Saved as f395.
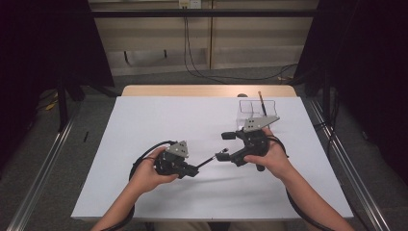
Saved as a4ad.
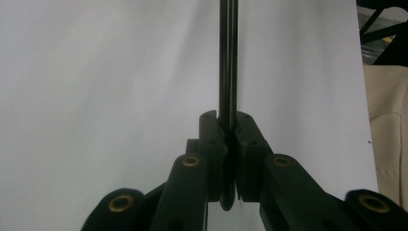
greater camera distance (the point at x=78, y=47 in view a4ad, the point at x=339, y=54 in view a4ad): the point at x=339, y=54 in view a4ad
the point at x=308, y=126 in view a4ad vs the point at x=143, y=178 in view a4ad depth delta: 3.2 cm
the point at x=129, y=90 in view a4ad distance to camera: 16.0 cm
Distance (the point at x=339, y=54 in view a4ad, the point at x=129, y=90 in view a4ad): 20.2 cm
